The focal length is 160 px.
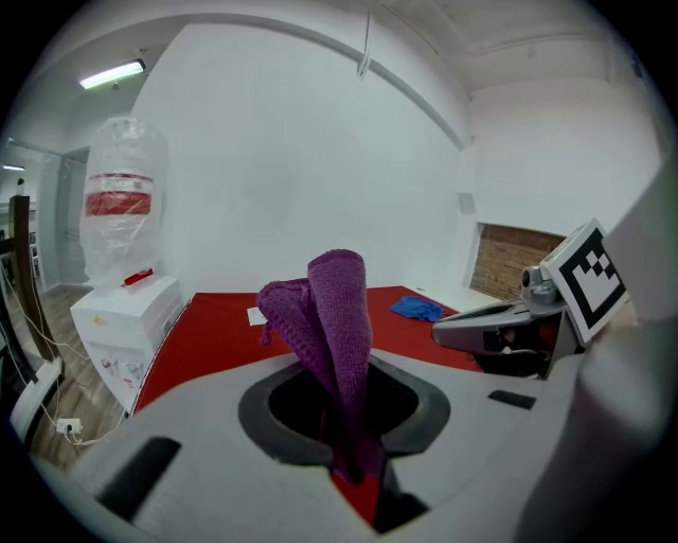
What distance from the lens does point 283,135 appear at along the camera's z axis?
0.52 meters

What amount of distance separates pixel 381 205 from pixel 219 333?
926 millimetres

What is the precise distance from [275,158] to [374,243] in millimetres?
647

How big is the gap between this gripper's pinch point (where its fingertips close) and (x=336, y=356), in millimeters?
40

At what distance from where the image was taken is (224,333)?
37.6cm

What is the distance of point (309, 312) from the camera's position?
8.3 centimetres

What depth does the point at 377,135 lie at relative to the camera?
71.6cm

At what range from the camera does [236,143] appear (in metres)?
0.45

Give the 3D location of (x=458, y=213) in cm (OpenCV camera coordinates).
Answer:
(114.4, -55.5, 131.2)

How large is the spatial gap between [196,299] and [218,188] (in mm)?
430

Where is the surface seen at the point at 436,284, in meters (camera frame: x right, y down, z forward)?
(0.867, 0.130, 1.318)

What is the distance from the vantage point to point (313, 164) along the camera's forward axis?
0.62 m

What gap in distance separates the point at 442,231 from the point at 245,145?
1.47 m

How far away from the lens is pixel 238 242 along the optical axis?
1.849 feet

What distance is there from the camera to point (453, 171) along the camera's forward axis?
3.749 ft

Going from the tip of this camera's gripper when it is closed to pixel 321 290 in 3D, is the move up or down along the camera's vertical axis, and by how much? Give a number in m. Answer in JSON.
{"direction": "up", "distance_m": 0.043}

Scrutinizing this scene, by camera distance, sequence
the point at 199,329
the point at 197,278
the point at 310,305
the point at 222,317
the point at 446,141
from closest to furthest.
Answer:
the point at 310,305
the point at 199,329
the point at 222,317
the point at 197,278
the point at 446,141

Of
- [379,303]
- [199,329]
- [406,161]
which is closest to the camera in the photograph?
[199,329]

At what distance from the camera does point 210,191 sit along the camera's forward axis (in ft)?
1.50

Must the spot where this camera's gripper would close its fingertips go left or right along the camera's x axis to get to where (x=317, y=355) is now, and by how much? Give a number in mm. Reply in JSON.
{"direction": "left", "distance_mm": 20}

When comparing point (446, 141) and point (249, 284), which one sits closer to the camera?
point (249, 284)

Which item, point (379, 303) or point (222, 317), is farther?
point (379, 303)

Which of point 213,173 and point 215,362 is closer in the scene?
point 215,362

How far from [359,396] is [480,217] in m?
1.91

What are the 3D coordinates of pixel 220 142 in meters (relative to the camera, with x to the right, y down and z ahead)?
(-0.453, -0.482, 0.420)

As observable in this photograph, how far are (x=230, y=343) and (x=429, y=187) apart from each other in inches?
55.61

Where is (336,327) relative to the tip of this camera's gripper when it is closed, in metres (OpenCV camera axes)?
(-0.010, -0.026, -0.035)
